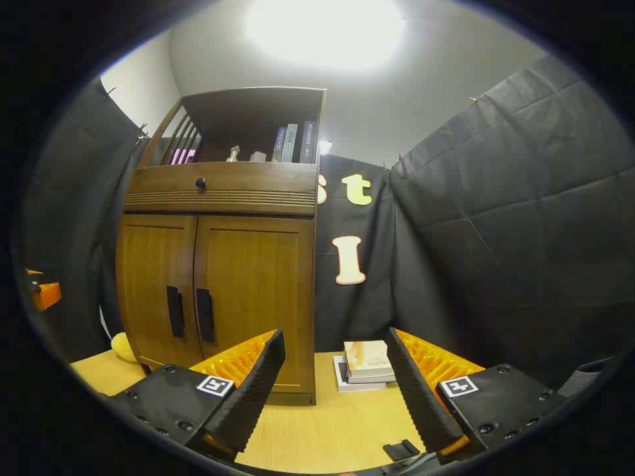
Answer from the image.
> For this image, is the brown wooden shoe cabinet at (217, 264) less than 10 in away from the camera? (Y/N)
N
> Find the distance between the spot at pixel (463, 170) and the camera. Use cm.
approximately 67.1 cm
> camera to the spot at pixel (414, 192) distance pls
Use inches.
approximately 41.8 in
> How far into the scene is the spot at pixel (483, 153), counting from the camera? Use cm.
approximately 55.0 cm
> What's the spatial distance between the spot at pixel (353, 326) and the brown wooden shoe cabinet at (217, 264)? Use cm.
approximately 97.7 cm
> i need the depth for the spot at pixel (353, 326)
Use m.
approximately 1.143 m
